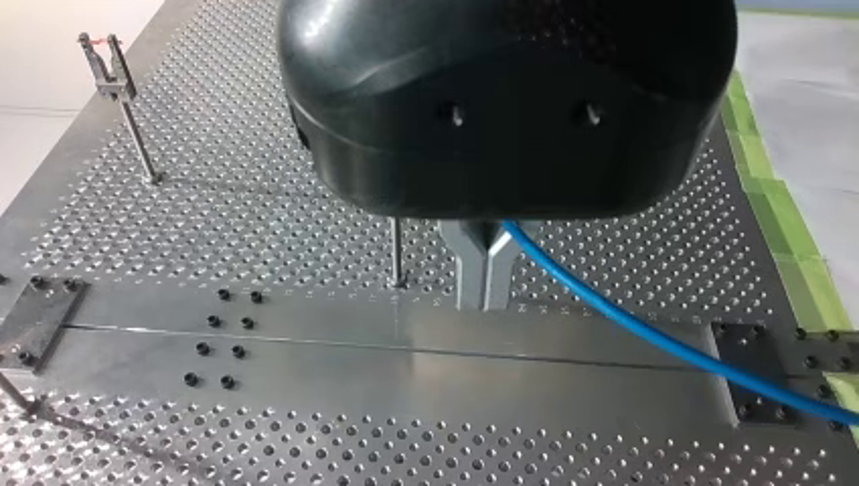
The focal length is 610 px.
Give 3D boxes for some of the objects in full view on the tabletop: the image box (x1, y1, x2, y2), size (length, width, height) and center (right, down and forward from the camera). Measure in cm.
- metal post: [389, 217, 405, 288], [2.6, 1.3, 6.1], [-3.0, 1.2, 57.6] cm

